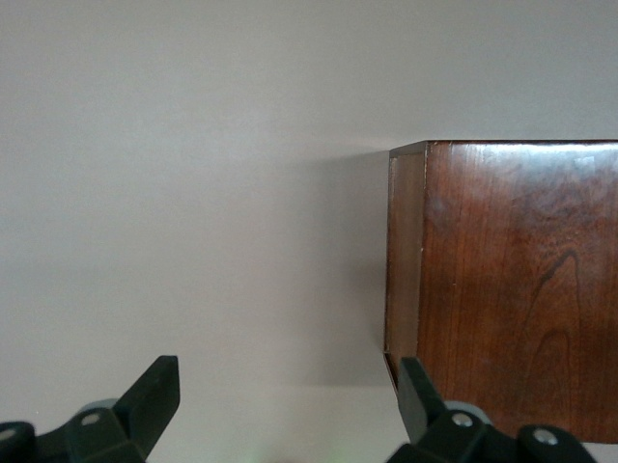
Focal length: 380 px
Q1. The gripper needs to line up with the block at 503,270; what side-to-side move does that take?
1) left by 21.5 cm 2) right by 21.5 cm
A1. 2)

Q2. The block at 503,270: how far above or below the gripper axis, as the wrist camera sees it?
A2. up by 0.4 cm

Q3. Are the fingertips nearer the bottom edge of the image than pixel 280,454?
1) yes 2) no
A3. 2)

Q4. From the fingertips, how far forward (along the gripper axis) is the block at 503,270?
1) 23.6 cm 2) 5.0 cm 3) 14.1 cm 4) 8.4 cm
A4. 1)

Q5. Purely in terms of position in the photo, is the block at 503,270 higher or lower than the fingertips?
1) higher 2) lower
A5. 1)

